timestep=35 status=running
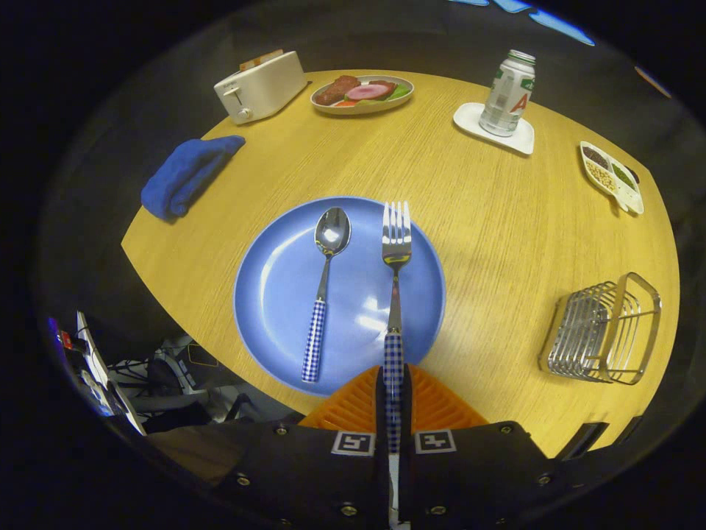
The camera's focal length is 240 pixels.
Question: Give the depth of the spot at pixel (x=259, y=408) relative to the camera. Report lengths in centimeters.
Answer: 86.4

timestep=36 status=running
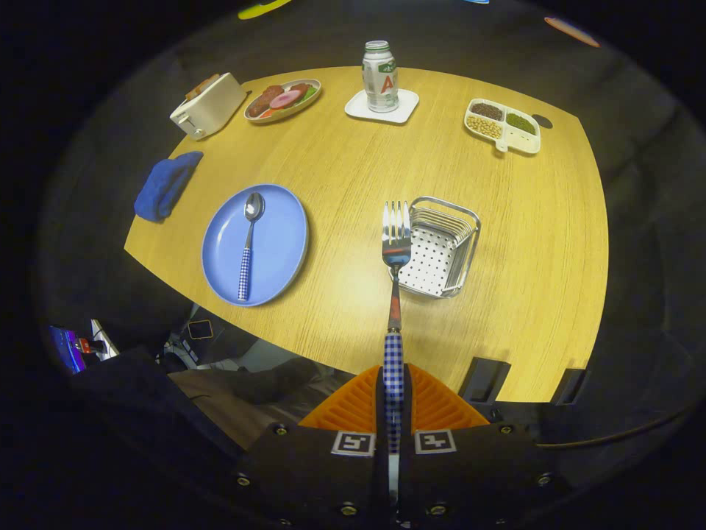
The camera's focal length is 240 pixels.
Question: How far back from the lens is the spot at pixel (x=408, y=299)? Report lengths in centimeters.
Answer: 30.6

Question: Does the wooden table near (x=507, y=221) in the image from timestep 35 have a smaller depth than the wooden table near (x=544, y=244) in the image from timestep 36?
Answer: Yep.

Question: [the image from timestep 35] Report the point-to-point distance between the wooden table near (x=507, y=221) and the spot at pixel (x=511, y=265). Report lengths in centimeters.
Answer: 6.2

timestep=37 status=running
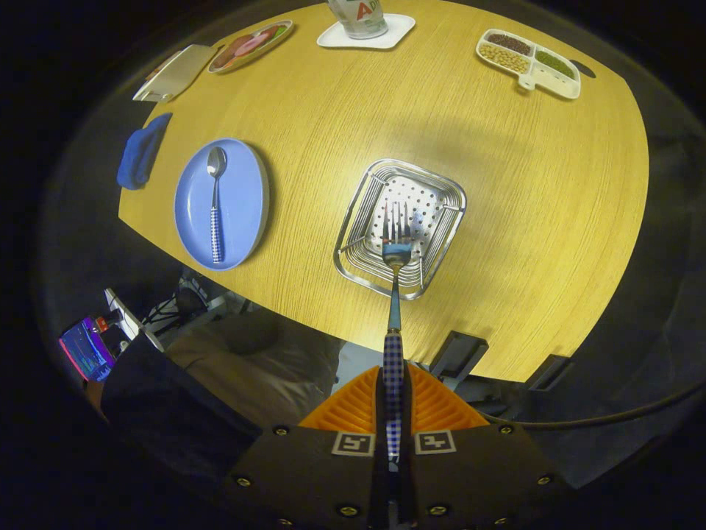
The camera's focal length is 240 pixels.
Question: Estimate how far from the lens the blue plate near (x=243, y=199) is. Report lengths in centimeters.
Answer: 30.0

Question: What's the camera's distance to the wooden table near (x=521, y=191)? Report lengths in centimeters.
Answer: 20.3

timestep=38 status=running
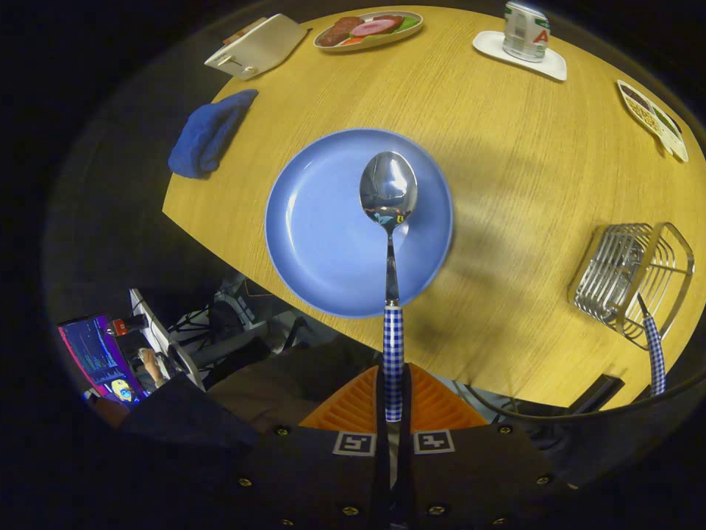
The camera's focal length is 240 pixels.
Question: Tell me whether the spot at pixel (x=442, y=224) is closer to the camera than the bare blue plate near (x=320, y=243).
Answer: Yep.

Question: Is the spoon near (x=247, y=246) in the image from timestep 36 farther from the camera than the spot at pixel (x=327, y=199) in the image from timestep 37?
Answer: Yep.

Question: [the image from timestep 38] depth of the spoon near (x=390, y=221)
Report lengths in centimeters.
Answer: 14.3

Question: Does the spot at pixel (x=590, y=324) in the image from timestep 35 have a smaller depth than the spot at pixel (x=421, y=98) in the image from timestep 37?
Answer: Yep.

